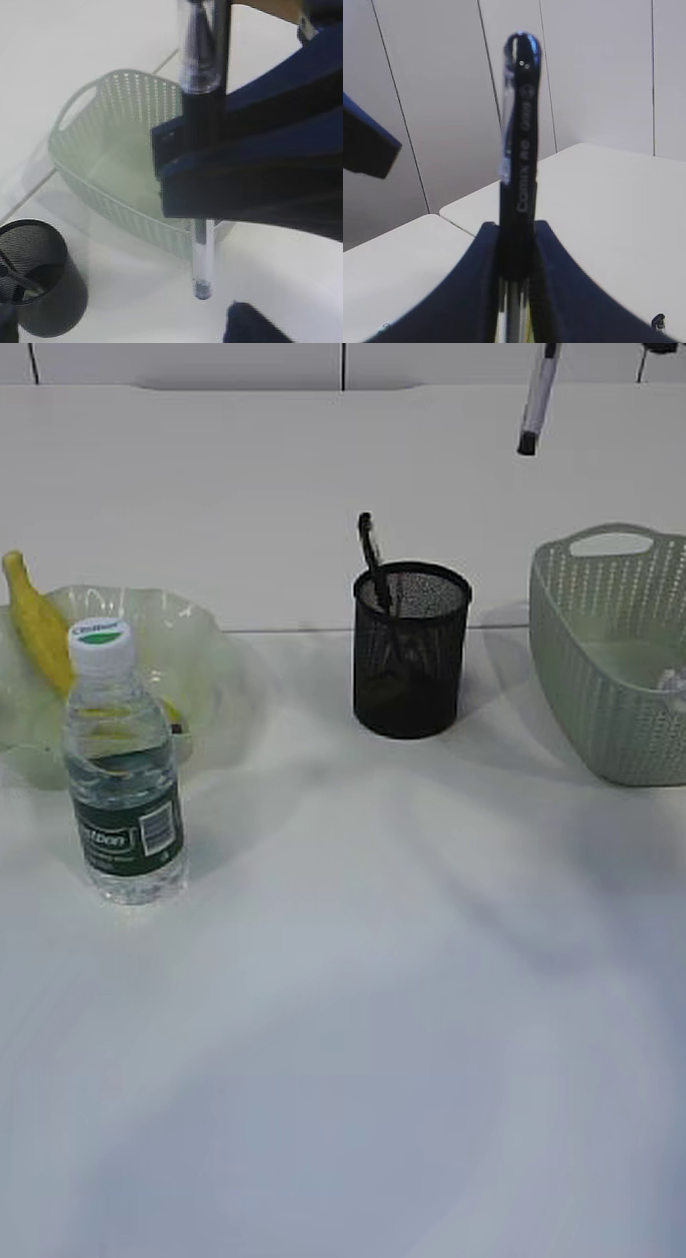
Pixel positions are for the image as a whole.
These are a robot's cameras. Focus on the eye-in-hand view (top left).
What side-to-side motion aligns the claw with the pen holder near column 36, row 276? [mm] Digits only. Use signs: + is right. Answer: -86
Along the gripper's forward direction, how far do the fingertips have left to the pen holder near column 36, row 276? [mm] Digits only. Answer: 366
